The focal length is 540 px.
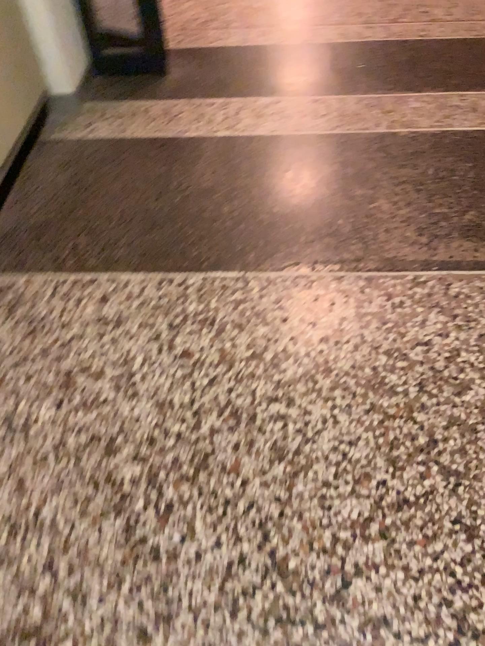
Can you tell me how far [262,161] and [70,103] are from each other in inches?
37.6

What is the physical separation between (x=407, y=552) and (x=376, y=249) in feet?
2.91

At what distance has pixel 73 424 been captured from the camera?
1326mm

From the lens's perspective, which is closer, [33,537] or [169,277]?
[33,537]

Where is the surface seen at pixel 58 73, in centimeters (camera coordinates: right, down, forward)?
(-74, -99, 217)

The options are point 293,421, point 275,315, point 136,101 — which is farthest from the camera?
point 136,101

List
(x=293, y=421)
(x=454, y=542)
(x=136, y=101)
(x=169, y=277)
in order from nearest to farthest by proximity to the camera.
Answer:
(x=454, y=542)
(x=293, y=421)
(x=169, y=277)
(x=136, y=101)

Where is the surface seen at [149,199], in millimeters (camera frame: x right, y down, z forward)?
(-323, -409, 1876)

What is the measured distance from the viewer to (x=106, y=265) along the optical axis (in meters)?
1.68

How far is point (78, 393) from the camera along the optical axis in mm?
1381

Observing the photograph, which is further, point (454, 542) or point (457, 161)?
point (457, 161)

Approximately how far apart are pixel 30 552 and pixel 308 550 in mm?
586

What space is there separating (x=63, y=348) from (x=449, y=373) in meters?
1.03

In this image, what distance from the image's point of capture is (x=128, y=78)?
2449mm

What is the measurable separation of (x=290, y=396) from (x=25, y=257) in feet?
3.23

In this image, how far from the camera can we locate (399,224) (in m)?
1.72

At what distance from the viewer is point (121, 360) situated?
1.44 metres

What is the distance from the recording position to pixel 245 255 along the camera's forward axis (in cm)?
167

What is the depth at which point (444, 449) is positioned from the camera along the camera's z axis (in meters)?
1.23

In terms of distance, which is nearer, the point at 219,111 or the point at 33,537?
the point at 33,537

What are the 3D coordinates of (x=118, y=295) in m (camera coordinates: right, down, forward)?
(-0.37, -0.06, 1.60)

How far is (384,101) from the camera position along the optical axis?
223cm

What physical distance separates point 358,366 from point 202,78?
5.53ft
